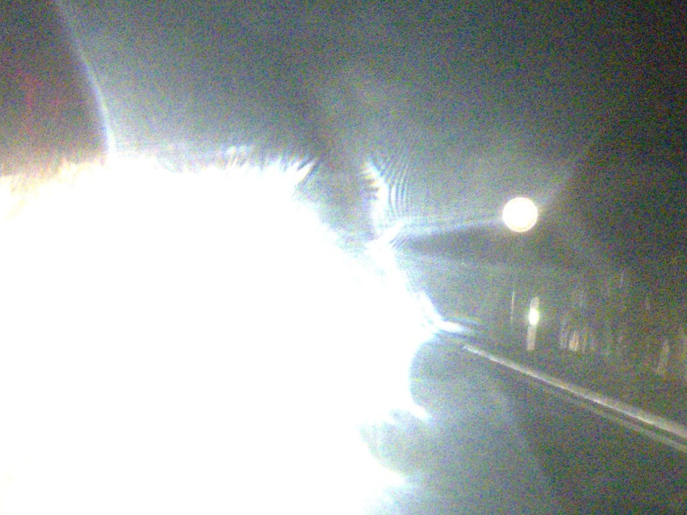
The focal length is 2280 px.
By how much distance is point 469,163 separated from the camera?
40459 millimetres

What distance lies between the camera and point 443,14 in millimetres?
40156

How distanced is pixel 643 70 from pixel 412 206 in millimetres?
9765

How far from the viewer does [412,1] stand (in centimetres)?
4010

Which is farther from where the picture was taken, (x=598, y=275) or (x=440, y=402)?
(x=598, y=275)

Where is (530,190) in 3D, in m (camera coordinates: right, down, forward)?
(3.31, -1.18, 40.40)

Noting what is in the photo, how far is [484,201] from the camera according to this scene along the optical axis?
40.4m

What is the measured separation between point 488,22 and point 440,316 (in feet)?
17.2

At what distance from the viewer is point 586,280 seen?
4030cm

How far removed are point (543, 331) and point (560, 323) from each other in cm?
387

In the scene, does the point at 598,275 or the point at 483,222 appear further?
the point at 598,275

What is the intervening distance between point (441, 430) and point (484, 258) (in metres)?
3.14

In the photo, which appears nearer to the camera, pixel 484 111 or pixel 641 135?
pixel 484 111

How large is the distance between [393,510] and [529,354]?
85.5ft

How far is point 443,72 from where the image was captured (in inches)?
1586

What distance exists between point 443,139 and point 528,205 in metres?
1.91

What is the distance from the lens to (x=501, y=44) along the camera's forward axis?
4035 cm

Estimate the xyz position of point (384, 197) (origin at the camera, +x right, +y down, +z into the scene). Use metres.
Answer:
(0.73, -1.07, 40.57)

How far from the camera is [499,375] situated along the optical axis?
40.4 meters

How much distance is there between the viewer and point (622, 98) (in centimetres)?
4952

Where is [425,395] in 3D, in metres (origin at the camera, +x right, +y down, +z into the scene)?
(1.47, 2.43, 40.43)
